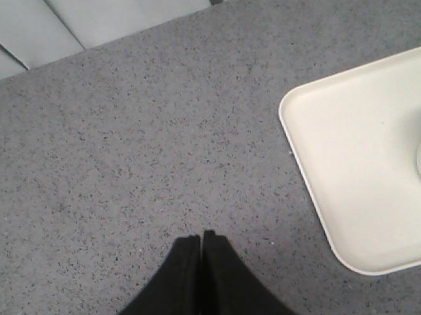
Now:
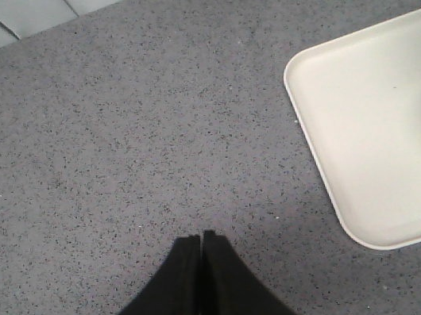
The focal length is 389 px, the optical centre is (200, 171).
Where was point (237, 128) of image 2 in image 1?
[235, 158]
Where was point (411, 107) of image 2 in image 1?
[397, 141]
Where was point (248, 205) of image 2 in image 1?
[244, 230]
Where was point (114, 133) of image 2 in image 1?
[118, 160]
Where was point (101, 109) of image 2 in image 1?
[105, 138]
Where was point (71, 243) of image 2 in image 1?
[73, 266]
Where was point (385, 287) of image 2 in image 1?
[374, 311]
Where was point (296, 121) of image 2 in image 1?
[290, 152]
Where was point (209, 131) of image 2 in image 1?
[208, 160]
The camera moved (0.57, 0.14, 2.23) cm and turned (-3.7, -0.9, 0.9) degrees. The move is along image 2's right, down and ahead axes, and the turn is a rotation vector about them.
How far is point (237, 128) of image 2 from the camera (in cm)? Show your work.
Match in image 1: (235, 158)
Lens distortion: small
Corrected for the turn = (235, 158) rotated by (3.7, 0.9, -0.9) degrees = (241, 132)
Disparity in x = 241 − 237 = 4 px, too small to triangulate
Estimated depth ≈ 41.6 cm
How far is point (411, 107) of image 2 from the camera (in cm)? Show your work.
Match in image 1: (397, 141)
Lens distortion: small
Corrected for the turn = (397, 141) rotated by (3.7, 0.9, -0.9) degrees = (406, 112)
Disparity in x = 406 − 411 = -5 px, too small to triangulate
Estimated depth ≈ 37.7 cm
